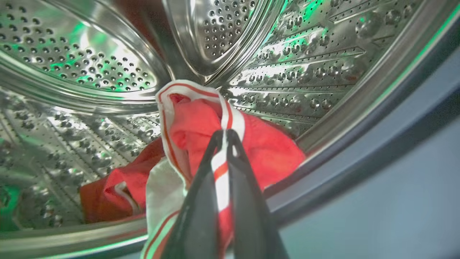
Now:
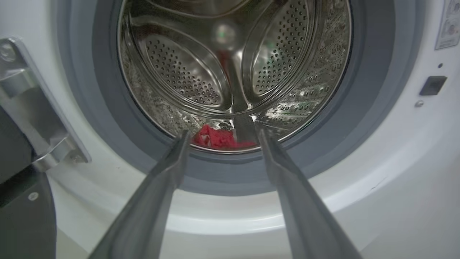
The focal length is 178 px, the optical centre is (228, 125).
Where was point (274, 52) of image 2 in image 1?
out of view
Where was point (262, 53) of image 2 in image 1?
out of view
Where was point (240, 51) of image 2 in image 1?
out of view
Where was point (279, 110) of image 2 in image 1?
[247, 81]
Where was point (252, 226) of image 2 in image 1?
out of view
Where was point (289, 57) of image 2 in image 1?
out of view
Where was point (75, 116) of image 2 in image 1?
out of view
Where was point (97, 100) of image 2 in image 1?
out of view
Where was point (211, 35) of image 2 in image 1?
out of view
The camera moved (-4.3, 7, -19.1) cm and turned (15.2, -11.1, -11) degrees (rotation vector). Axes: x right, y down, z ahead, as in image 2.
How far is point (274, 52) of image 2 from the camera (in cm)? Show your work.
Same point in image 1: out of view, so can't triangulate
Depth ≈ 54.2 cm
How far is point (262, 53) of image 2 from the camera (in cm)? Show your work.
Same point in image 1: out of view, so can't triangulate
Depth ≈ 53.8 cm
